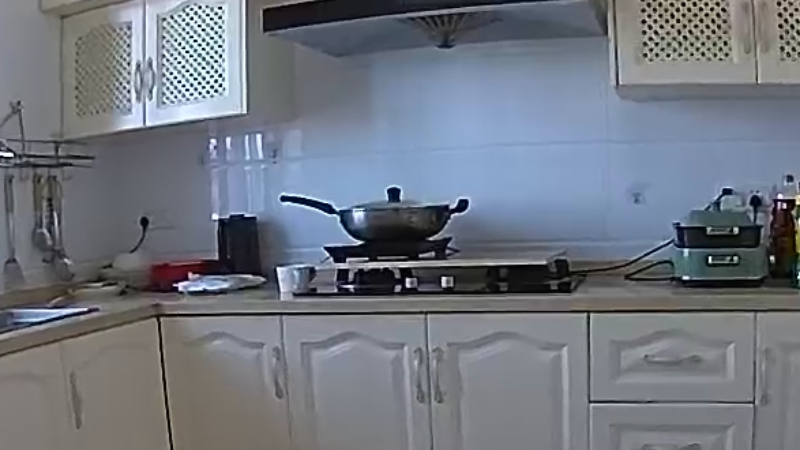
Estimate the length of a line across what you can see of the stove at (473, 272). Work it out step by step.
Real size ≈ 65.9 cm
Edges: (331, 272), (575, 272)
Size in pixels = 575 − 331 = 244 px
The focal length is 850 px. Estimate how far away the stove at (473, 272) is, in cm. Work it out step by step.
Depth = focal length × real size ÷ size in pixels = 850 × 65.9 ÷ 244 = 229.6 cm
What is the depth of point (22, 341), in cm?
169.3
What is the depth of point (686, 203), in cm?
238.8
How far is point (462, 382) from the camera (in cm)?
207.6
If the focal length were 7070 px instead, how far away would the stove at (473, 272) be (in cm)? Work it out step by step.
Depth = focal length × real size ÷ size in pixels = 7070 × 65.9 ÷ 244 = 1909.5 cm
